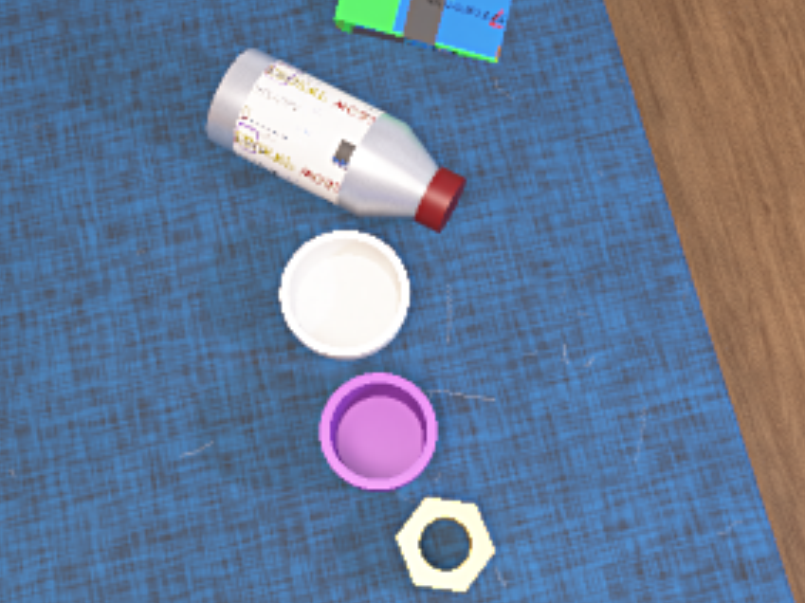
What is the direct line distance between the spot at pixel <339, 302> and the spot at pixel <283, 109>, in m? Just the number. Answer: 0.10
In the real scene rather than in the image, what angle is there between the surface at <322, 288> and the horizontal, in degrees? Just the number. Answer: 1
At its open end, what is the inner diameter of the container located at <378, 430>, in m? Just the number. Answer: 0.04
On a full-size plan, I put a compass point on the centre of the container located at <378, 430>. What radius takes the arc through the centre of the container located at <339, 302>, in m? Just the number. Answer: 0.07
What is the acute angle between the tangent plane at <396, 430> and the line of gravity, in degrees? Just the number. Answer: 90
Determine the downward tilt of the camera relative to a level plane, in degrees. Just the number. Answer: 76
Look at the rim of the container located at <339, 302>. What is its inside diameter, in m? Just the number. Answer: 0.05
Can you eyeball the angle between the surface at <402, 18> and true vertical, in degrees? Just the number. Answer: 82
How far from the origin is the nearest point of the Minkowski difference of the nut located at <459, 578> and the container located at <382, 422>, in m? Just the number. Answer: 0.01
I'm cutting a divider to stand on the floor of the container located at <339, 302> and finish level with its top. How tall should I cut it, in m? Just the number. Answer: 0.02
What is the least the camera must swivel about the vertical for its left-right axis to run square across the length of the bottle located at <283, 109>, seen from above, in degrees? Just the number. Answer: 62
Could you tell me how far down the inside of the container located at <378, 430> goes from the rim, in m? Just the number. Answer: 0.03
